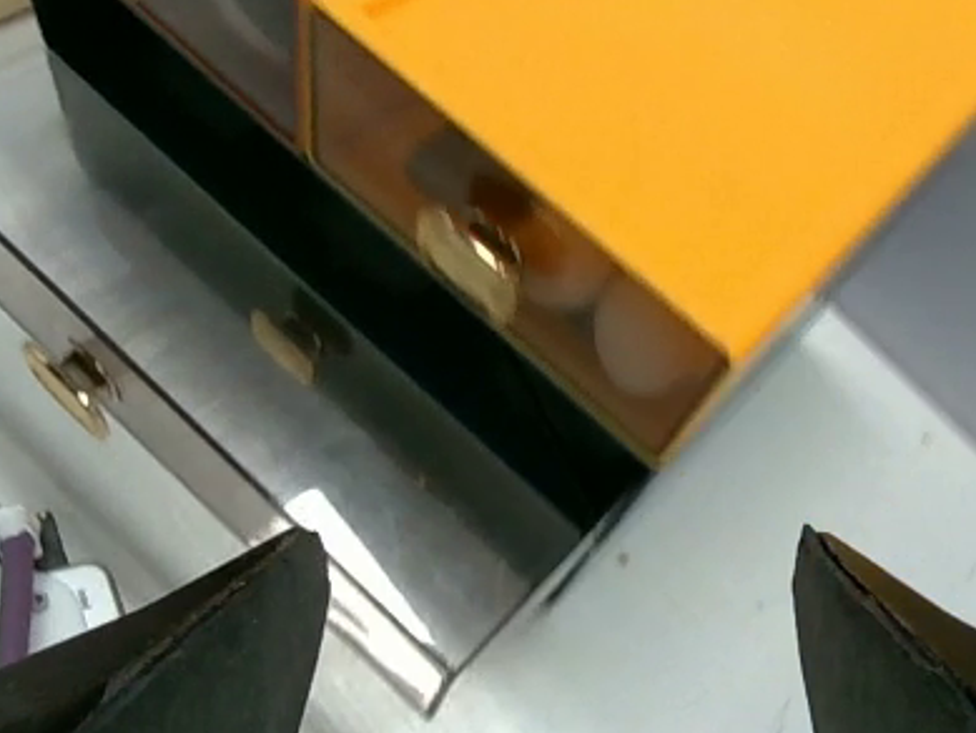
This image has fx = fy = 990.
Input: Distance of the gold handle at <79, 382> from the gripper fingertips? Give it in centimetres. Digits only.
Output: 24.2
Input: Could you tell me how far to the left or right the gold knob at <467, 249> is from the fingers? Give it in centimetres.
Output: left: 3.3
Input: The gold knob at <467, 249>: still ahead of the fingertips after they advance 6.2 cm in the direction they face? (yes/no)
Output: yes
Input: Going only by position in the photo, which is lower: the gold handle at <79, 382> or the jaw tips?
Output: the jaw tips
